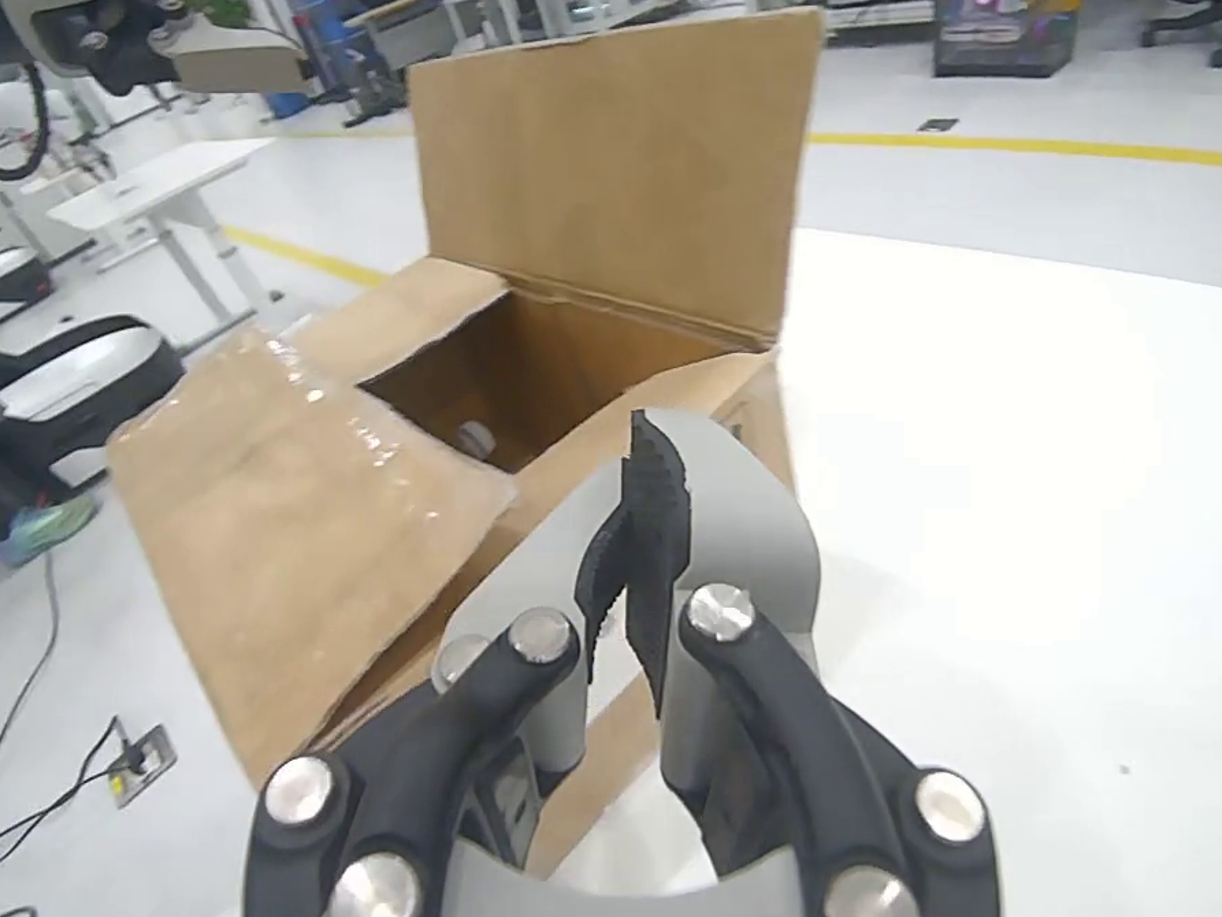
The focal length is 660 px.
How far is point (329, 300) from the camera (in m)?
2.52
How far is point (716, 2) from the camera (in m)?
4.49
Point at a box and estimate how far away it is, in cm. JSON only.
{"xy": [612, 188], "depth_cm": 30.3}
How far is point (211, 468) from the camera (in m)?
0.28
